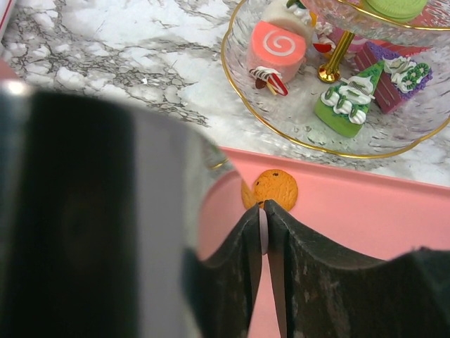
<question>Which side of the image, left or right, is farther from the flat pink tray at pixel 365,211?</question>
<answer>left</answer>
<question>If the green wedge cake at pixel 344,105 tows the round biscuit at pixel 275,189 behind it, which way is the pair heading in the image, right or left?</question>
<answer>right</answer>
<question>Asked to hand over the left-hand one of the two as seen in the picture, which would you give, the green wedge cake at pixel 344,105 or the round biscuit at pixel 275,189?</question>
<answer>the round biscuit</answer>
<question>Which direction, left or right, in the camera's frame, would you tell someone to slide the gripper so it sits level with the pink swirl cake at pixel 278,49 side to side?</question>
<answer>right</answer>
<question>From the camera's view, if the gripper moved a little rightward, would the space between it and the pink swirl cake at pixel 278,49 get larger or smaller?</question>
<answer>smaller</answer>
